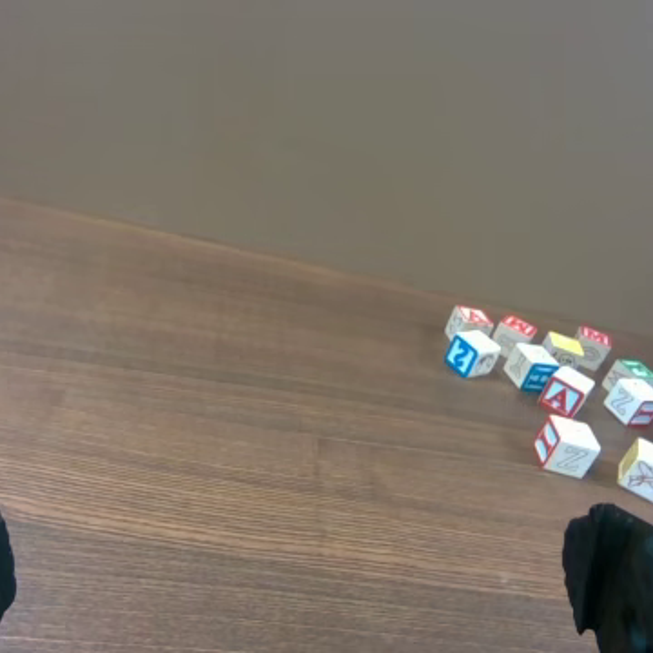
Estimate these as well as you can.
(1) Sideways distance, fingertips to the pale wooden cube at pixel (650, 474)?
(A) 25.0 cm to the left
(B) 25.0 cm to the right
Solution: B
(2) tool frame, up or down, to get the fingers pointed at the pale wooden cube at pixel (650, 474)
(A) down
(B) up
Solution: A
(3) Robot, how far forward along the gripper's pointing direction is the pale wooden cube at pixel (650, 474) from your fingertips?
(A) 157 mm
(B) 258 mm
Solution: B
